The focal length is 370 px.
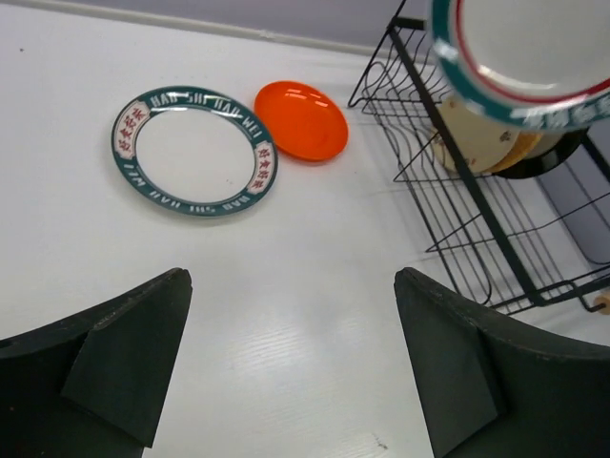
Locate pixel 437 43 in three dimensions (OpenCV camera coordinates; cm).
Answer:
(10.9, -15.9, 30.8)

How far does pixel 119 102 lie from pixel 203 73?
0.435 ft

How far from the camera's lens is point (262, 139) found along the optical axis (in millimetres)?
506

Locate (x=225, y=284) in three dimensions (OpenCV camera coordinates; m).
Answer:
(-0.091, 0.056, 0.413)

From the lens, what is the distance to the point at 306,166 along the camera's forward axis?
1.757ft

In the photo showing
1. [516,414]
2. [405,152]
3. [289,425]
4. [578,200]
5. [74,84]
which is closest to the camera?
[516,414]

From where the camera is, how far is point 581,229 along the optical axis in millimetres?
677

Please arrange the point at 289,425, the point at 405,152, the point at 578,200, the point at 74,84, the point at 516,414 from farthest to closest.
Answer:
1. the point at 578,200
2. the point at 405,152
3. the point at 74,84
4. the point at 289,425
5. the point at 516,414

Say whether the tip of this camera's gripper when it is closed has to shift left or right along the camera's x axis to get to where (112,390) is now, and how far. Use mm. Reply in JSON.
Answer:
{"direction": "left", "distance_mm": 42}

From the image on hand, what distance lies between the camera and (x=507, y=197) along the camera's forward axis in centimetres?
67.8

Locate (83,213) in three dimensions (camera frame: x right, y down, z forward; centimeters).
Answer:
(-23.6, -2.2, 39.0)

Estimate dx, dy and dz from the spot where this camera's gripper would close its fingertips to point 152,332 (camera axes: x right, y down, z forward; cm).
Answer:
(-4.2, 1.4, -3.5)

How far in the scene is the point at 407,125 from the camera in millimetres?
669

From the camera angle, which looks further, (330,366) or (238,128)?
(238,128)

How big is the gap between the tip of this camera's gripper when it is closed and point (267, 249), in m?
0.30

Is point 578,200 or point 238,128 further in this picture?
point 578,200

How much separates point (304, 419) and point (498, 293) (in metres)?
0.36

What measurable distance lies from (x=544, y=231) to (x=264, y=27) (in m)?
0.62

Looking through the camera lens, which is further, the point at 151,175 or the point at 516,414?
the point at 151,175

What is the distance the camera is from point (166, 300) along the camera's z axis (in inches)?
4.94

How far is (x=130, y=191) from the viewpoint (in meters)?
0.42

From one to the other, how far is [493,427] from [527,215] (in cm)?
70.4

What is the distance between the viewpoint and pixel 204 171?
463 millimetres

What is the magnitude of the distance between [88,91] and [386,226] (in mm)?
429

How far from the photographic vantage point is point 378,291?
482mm

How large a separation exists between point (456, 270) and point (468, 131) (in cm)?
23.8

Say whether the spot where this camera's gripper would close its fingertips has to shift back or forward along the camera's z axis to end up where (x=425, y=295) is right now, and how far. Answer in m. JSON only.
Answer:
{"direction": "back", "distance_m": 0.033}
